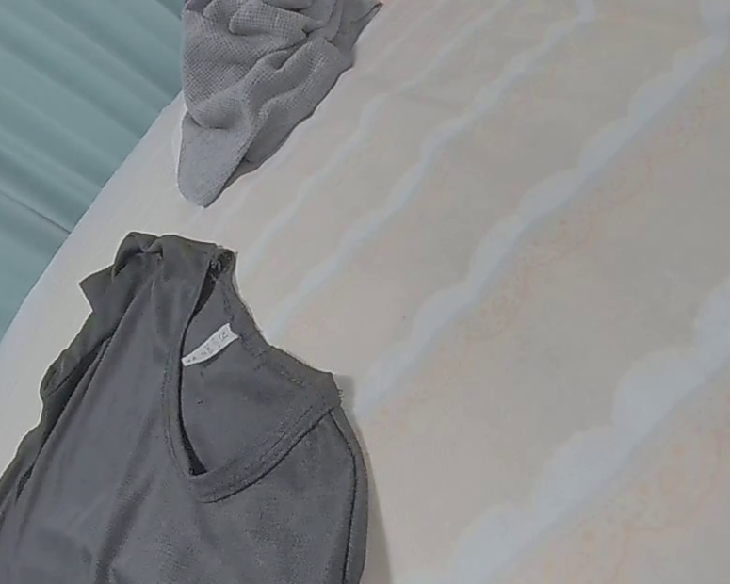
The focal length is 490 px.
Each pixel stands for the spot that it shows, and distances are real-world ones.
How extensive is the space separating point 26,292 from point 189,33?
1699mm

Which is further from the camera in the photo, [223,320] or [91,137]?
[91,137]

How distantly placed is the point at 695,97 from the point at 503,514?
15.5cm

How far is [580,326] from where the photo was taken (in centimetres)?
13.4

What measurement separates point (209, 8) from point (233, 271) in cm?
24.5

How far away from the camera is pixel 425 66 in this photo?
0.30 m

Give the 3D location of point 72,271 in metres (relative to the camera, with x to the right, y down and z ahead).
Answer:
(-0.505, -0.058, 0.780)

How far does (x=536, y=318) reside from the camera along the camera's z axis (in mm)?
145

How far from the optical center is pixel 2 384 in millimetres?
793

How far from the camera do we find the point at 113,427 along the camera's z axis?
292 millimetres

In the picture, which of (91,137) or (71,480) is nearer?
(71,480)

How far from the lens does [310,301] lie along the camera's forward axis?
0.23m

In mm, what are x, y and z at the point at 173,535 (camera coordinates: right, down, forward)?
(-84, 104, 185)

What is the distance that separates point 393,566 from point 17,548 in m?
0.37

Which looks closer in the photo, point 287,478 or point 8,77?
point 287,478

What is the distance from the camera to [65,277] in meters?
0.81

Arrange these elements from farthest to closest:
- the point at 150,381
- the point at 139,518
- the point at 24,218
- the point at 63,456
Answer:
the point at 24,218 > the point at 63,456 > the point at 150,381 > the point at 139,518

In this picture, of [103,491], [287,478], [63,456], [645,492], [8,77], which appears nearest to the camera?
[645,492]

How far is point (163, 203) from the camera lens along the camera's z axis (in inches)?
21.26

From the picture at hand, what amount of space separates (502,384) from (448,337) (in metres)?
0.03

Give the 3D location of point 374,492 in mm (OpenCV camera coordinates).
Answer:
(4, 61, 143)

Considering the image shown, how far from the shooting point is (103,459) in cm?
27.8

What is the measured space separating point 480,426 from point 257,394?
108 mm
